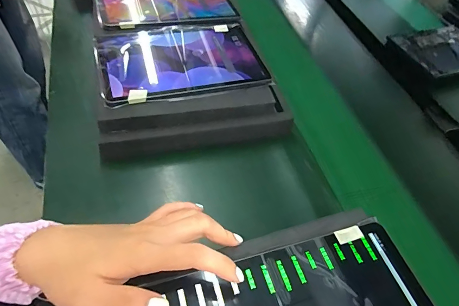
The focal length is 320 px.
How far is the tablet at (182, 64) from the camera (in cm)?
51.8
